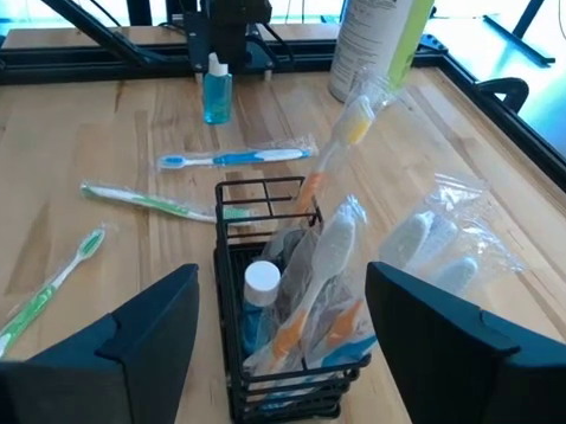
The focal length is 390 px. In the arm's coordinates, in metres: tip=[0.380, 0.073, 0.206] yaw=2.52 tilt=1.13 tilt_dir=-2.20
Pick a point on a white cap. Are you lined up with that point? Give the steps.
White cap: at (259, 280)
Where the gripper would land if lowered straight down: below the image
Error right in the image ≈ -0.004 m
Error up in the image ≈ 0.073 m
Image right, in the arm's axes = (cos(yaw), sin(yaw)) = (cos(2.52), sin(2.52)) = (-0.813, 0.582)
Image up, in the arm's axes = (-sin(yaw), cos(yaw)) = (-0.582, -0.813)
Move = error right × image right + error up × image up = -0.004 × (-0.813, 0.582) + 0.073 × (-0.582, -0.813) = (-0.039, -0.062) m
New position = tip + move = (0.380, 0.073) + (-0.039, -0.062) = (0.341, 0.011) m
Length of the move = √((-0.039)² + (-0.062)²) = 0.073 m
Lined up (within 0.02 m)? 0.073 ≥ 0.02, so no
